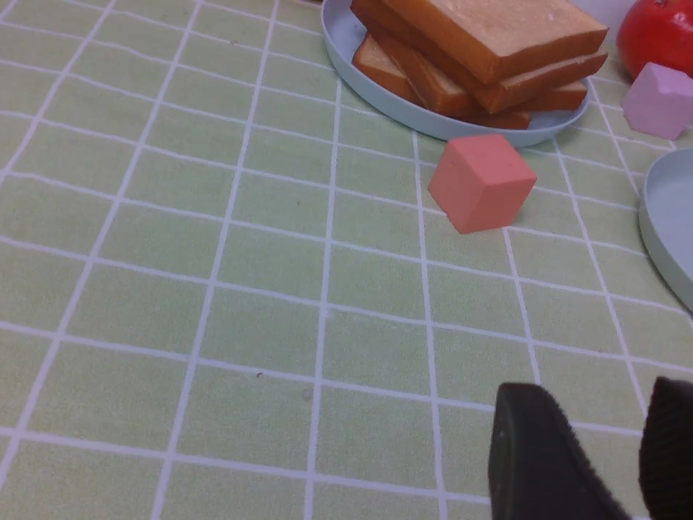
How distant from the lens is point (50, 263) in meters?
0.272

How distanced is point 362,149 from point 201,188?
0.107 m

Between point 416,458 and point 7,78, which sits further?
point 7,78

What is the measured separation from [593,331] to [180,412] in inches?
8.20

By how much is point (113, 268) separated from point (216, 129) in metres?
0.122

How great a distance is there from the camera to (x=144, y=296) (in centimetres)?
27.2

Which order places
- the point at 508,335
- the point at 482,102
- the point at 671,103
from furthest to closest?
the point at 671,103
the point at 482,102
the point at 508,335

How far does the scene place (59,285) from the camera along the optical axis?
264mm

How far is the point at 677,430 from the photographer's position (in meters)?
0.108

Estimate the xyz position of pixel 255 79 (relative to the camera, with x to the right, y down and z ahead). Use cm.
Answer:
(-5.8, -11.5, 41.6)

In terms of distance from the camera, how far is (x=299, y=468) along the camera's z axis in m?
0.235

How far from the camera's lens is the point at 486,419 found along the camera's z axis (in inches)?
10.76

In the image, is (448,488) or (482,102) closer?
(448,488)

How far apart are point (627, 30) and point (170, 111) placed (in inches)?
14.10

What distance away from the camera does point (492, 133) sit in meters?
0.372

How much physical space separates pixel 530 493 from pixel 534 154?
0.390m

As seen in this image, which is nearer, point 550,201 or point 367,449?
point 367,449

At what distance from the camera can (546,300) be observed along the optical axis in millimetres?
338

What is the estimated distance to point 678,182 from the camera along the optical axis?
0.433 m

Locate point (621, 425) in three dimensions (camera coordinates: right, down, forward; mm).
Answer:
(122, 74, 290)

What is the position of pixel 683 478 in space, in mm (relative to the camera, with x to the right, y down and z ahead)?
(55, 36, 106)

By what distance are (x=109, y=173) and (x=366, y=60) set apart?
0.581ft

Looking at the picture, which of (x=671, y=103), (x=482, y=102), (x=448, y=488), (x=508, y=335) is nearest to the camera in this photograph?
(x=448, y=488)
